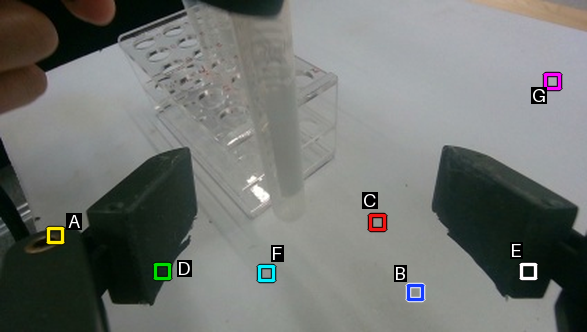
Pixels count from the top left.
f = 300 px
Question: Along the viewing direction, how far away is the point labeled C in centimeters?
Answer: 19.3 cm

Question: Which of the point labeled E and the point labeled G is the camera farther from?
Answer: the point labeled G

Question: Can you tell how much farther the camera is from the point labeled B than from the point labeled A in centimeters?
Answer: 10.0 cm

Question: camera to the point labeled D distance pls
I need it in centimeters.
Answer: 7.6 cm

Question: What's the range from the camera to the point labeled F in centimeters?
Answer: 17.8 cm

